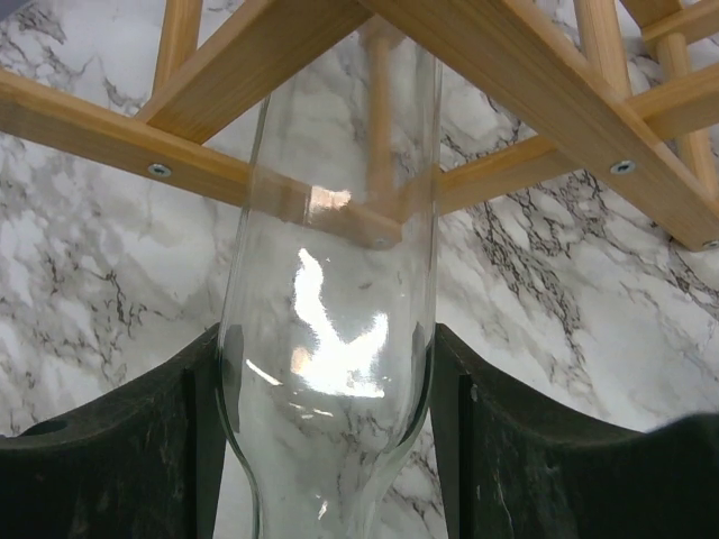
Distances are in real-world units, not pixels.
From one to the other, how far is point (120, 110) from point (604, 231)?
26.4 cm

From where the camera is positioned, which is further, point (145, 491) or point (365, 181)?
point (365, 181)

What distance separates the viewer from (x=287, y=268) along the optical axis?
0.401 feet

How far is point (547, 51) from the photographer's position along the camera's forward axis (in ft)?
0.37

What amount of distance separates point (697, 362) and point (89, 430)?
246 millimetres

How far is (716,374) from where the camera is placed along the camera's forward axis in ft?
0.72

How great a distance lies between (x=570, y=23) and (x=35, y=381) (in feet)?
1.11

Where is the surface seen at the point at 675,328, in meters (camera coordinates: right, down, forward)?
(0.146, 0.027, 0.226)

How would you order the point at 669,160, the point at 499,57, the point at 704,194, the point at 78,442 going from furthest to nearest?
1. the point at 704,194
2. the point at 669,160
3. the point at 499,57
4. the point at 78,442

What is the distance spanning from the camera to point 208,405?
4.26 inches

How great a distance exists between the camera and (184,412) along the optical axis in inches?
3.64

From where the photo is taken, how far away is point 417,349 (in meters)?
0.12

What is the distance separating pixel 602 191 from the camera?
24.8cm

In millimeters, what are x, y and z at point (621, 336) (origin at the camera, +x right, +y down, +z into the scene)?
(121, 31, 226)

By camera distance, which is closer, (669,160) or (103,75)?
(669,160)

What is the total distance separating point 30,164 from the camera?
258mm

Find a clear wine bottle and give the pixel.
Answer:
[334, 325]

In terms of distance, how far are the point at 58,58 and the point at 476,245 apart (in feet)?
0.85
